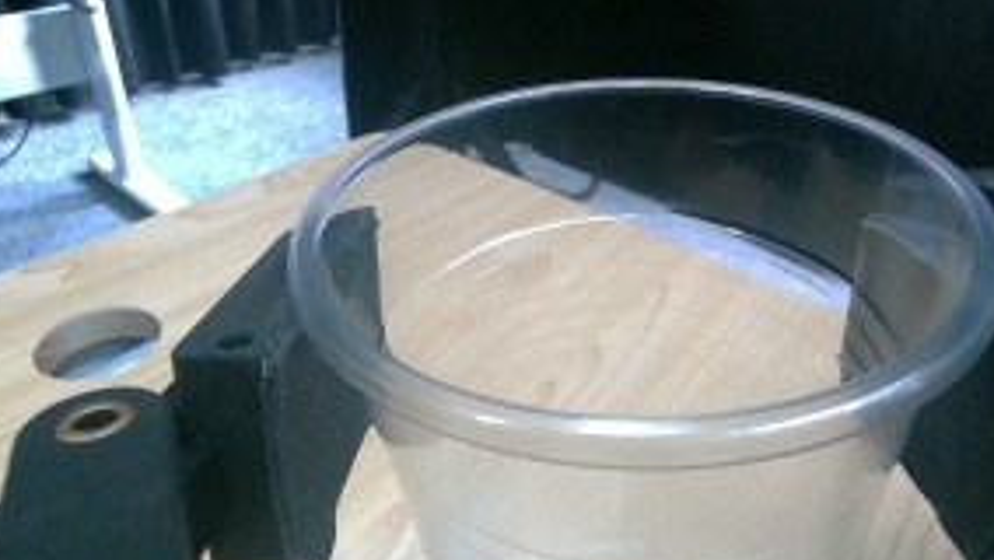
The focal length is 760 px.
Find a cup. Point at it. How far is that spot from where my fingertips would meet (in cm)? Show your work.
Where the fingertips would meet: pixel (615, 286), depth ≈ 11.2 cm
Cup: pixel (687, 267), depth ≈ 13.8 cm
Forward = object depth − fingertip depth = 13.8 − 11.2 = 2.6 cm
Right of the fingertips ≈ 1.6 cm
Down from the fingertips ≈ -0.2 cm
Distance = √(forward² + right² + down²) = √(2.6² + 1.6² + (-0.2)²) = 3.1 cm
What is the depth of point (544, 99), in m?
0.125
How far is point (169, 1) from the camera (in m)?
2.026
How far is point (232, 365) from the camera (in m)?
0.070
